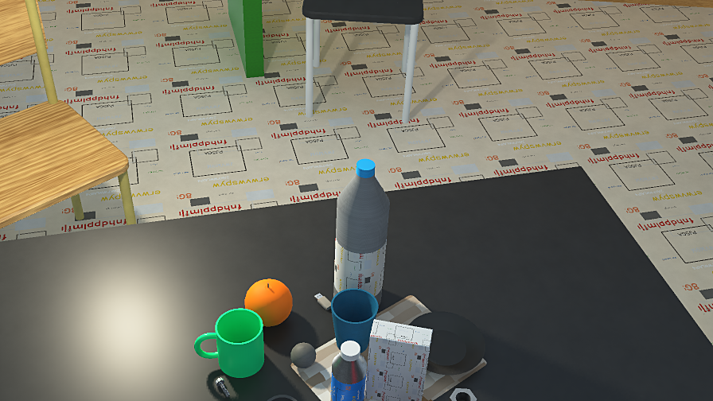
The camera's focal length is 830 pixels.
The camera is separated from the box at (397, 361) by 128 cm.
The distance from the camera to the spot at (168, 312) is 148 cm.
The mug at (236, 354) sits 134 cm from the camera.
Measured from the camera, the bottle at (361, 232) is 136 cm away.
The direct distance between the mug at (236, 354) and the box at (397, 361) works out to 26 cm.
Between the bottle at (361, 232) and the spot at (240, 348), the distance is 27 cm.
Measured from the camera, the spot at (53, 255) is 157 cm away.
Measured from the camera, the spot at (352, 339) is 139 cm away.
